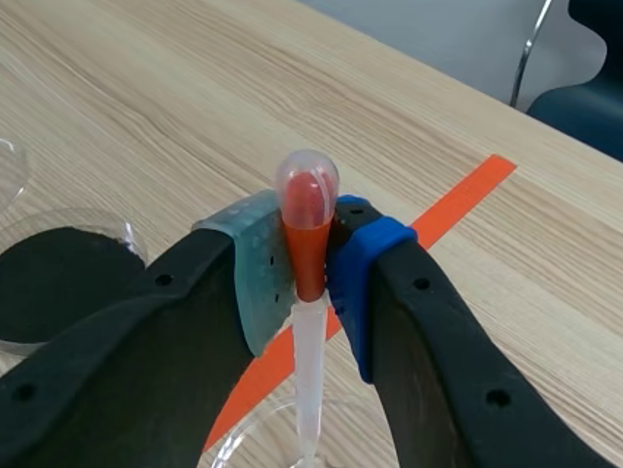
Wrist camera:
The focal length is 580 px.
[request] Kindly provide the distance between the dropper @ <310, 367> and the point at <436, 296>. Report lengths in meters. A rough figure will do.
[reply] 0.08
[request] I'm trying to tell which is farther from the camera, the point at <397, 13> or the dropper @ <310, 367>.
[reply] point at <397, 13>
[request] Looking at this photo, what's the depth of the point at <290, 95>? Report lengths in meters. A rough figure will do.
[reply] 0.45
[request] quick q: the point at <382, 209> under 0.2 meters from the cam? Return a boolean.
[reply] false
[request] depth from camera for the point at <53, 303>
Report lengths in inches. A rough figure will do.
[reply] 12
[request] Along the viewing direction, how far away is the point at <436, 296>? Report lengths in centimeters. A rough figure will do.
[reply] 8
